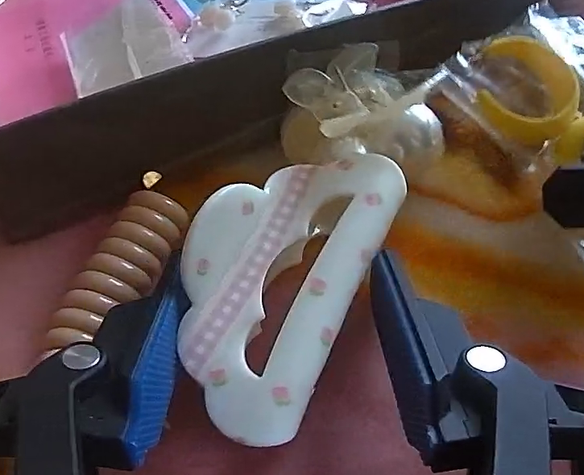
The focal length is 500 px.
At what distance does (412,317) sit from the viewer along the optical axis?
0.10 metres

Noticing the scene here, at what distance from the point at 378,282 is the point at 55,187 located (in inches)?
3.39

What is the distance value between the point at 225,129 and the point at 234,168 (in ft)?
0.05

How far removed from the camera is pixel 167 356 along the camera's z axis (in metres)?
0.09

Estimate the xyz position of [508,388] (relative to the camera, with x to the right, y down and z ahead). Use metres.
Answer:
(0.035, 0.026, 0.074)

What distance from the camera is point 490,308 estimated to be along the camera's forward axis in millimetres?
128

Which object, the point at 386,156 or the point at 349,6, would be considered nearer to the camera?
the point at 386,156

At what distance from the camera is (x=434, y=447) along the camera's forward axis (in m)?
0.07

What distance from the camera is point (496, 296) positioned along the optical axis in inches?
5.14

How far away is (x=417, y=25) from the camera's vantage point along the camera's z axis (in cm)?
14.7

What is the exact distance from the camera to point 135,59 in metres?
0.15

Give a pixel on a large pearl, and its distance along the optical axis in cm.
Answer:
(362, 114), 12.9 cm

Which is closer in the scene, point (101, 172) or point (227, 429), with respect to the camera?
point (227, 429)

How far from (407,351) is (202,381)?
4.1 centimetres

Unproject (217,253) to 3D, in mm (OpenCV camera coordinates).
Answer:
(-17, 4, 110)

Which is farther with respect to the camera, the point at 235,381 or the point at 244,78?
the point at 244,78

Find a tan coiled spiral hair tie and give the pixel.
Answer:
(119, 267)

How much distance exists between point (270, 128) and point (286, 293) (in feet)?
0.17

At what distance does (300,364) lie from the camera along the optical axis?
98 millimetres
